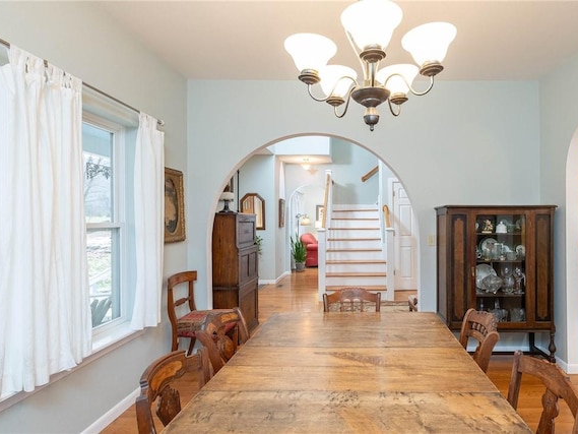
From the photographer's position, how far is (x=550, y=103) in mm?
3423

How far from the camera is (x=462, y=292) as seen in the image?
10.9 feet

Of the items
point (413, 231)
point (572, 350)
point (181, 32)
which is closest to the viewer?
point (181, 32)

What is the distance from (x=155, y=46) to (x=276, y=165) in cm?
515

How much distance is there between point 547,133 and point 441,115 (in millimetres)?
984

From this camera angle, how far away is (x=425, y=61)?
1.62 meters

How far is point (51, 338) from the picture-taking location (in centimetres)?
180

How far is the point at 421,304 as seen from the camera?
3695 mm

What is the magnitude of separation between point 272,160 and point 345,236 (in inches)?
86.6

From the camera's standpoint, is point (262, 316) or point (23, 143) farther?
point (262, 316)

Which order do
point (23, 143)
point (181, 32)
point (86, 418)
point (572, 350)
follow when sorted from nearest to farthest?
point (23, 143)
point (86, 418)
point (181, 32)
point (572, 350)

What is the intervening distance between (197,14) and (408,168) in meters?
2.33

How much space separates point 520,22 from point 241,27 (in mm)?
1957

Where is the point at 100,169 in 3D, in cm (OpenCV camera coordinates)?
(-133, -34, 262)

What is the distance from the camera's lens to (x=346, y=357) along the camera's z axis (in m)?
1.68

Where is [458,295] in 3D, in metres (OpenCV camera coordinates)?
(1.54, 0.71, 3.31)

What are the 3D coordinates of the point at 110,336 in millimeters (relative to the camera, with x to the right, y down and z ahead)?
(-1217, 816, 2527)

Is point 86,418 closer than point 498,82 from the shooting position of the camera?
Yes

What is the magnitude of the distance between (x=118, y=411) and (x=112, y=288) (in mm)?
842

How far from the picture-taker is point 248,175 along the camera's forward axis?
7780mm

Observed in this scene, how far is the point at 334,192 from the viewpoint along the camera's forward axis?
9.64 metres

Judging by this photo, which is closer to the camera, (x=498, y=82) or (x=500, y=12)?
(x=500, y=12)

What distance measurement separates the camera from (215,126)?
3738 millimetres
